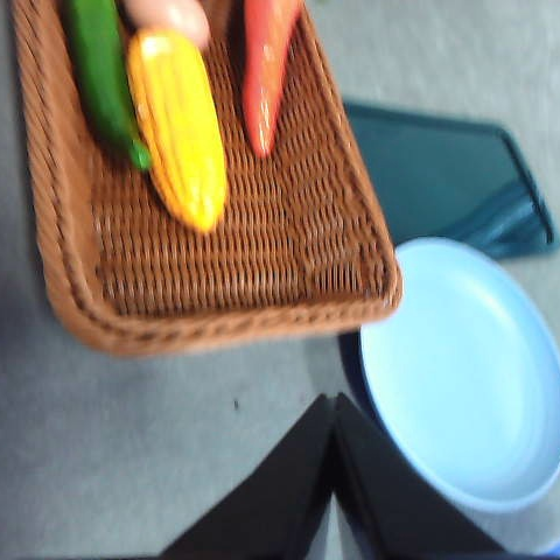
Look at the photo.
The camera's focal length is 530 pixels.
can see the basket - 1
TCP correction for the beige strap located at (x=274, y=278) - no beige strap in view
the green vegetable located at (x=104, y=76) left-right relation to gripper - left
